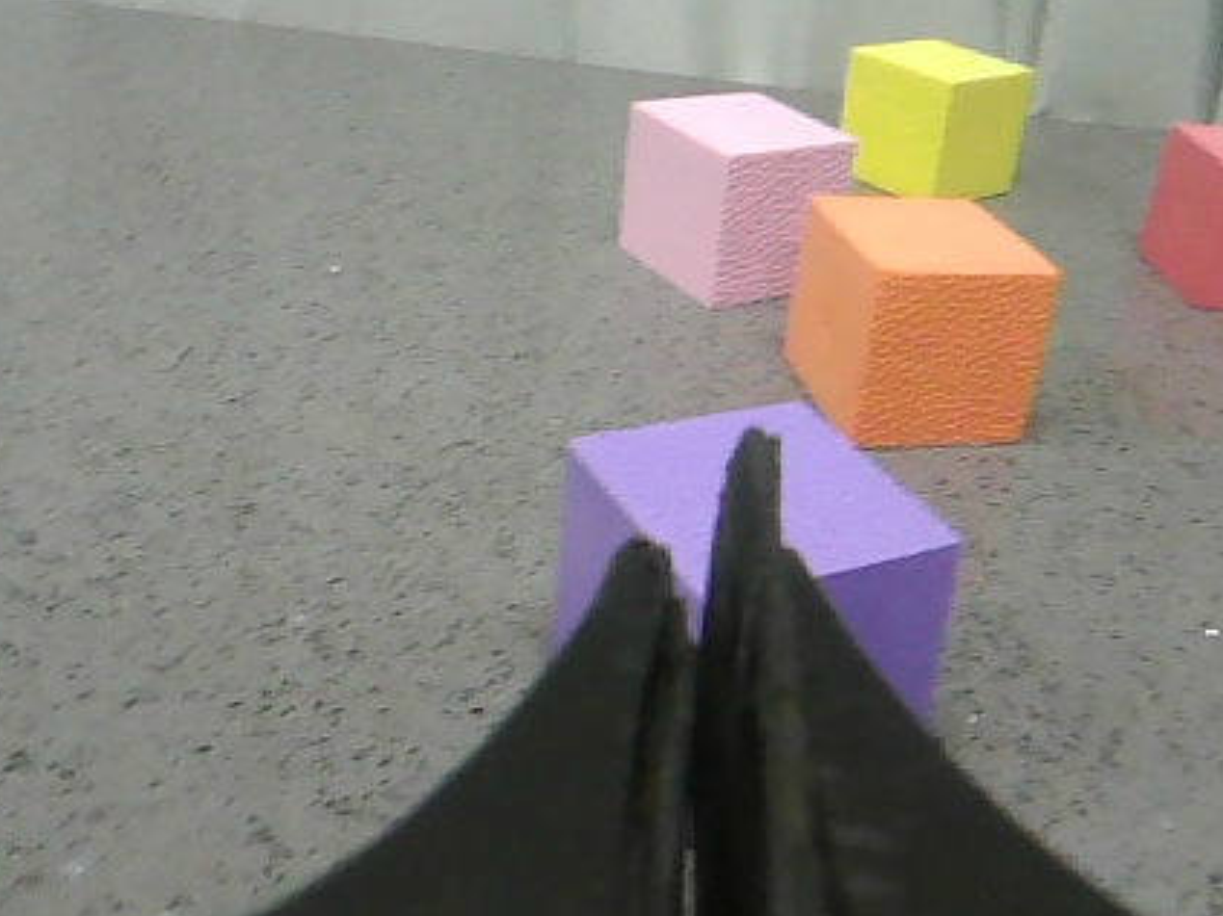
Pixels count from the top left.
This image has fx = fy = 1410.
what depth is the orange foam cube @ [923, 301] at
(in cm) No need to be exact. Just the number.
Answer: 41
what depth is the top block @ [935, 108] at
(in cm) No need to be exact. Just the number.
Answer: 62
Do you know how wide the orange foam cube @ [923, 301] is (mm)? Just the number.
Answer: 84
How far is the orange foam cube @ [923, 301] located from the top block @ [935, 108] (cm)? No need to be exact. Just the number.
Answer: 23
